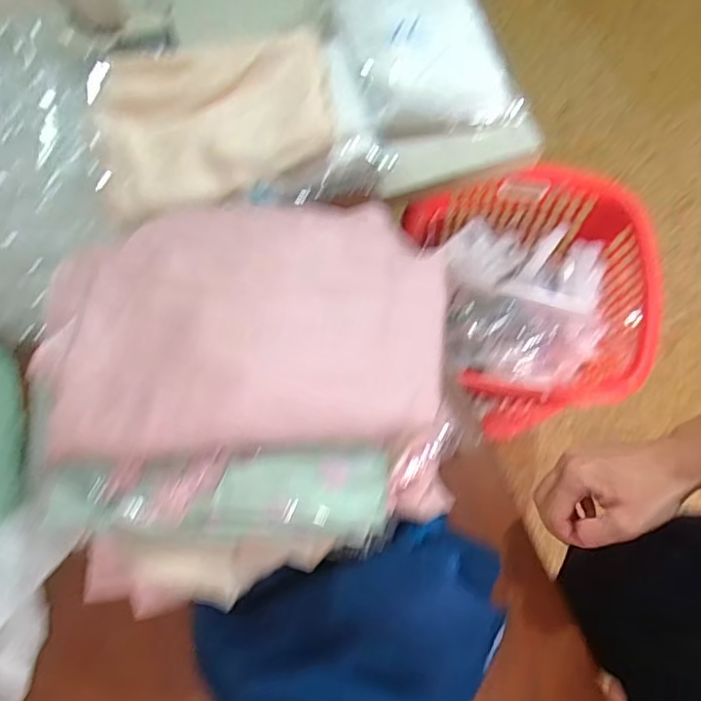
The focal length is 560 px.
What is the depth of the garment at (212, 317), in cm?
43.3
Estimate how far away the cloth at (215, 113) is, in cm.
65.2
